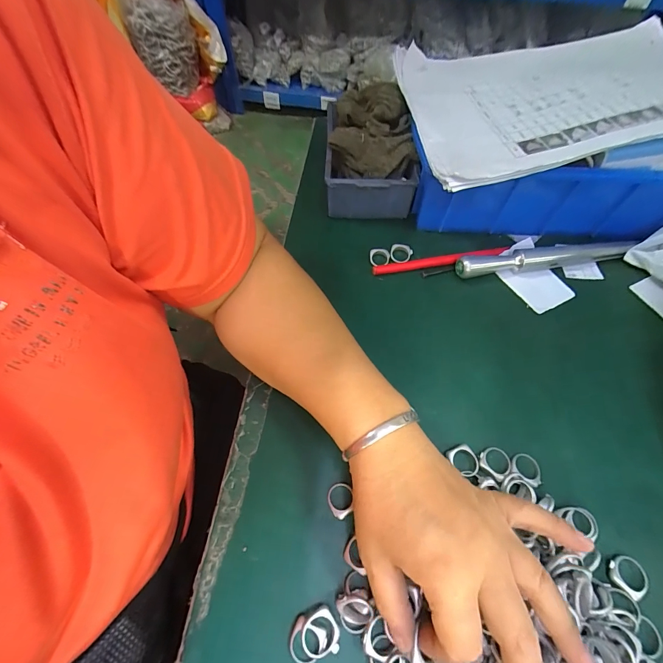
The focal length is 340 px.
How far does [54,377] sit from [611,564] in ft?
1.141

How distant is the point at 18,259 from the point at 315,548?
22.8cm

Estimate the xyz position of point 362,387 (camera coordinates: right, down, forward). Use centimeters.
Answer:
(2.0, 3.6, 21.6)

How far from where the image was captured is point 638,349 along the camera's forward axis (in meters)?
0.308

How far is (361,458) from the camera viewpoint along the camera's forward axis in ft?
0.654

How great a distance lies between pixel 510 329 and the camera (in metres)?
0.319

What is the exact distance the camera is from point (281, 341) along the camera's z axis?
233mm

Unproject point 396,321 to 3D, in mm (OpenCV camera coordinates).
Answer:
(62, -10, 321)

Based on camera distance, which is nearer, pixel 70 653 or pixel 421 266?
pixel 70 653

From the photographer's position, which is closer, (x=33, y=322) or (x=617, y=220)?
(x=33, y=322)

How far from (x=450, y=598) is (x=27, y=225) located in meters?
0.241

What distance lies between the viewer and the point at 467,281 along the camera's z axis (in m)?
0.338

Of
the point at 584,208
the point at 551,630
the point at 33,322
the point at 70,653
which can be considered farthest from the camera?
the point at 584,208

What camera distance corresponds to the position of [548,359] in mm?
304

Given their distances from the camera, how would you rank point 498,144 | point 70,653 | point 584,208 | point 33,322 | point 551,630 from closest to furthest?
1. point 33,322
2. point 551,630
3. point 70,653
4. point 498,144
5. point 584,208

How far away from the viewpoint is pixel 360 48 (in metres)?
1.704

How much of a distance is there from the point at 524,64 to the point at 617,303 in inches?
10.45

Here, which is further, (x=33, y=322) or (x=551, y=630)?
(x=551, y=630)

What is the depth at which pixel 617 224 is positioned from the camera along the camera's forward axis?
344mm

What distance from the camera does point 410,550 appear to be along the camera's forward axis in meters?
0.171

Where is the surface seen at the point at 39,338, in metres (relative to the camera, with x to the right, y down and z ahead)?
(-0.122, 0.003, 0.142)

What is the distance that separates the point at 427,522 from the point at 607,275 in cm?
33.1

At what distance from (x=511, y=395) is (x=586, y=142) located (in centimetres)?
21.4
